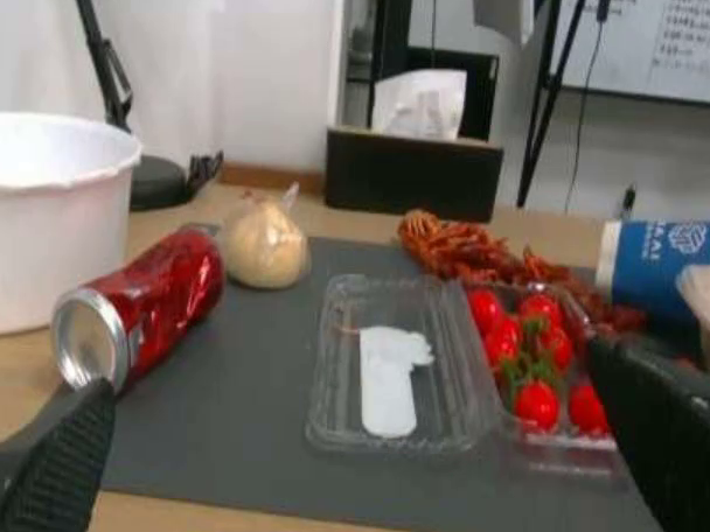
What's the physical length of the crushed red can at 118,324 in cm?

That's around 13.6 cm.

